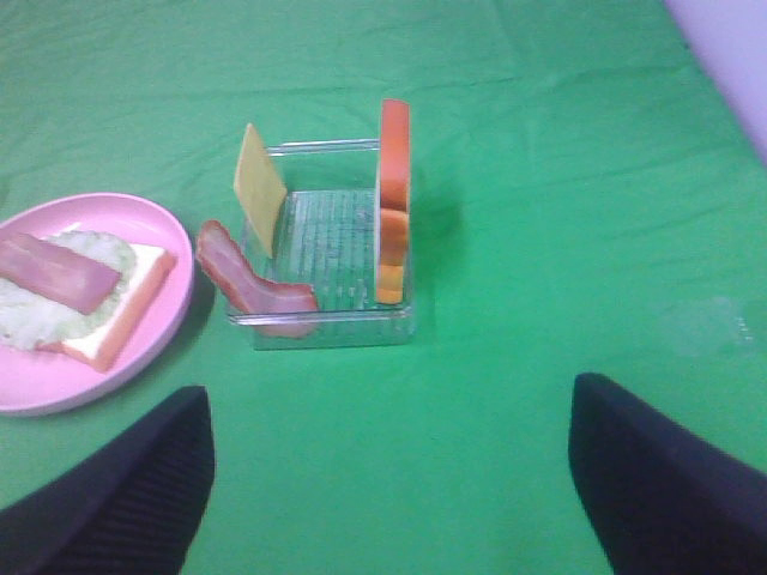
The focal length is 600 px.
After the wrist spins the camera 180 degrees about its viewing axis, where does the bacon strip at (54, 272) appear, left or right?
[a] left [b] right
[b]

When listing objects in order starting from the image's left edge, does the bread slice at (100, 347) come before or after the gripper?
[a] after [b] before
[b]

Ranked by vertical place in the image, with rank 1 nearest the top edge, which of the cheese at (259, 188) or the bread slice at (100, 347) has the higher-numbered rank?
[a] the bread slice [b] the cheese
[a]

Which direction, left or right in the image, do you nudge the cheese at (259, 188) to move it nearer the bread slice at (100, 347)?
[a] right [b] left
[b]

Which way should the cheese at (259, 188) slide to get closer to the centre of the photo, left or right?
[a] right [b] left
[a]

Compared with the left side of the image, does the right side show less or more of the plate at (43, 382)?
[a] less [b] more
[a]

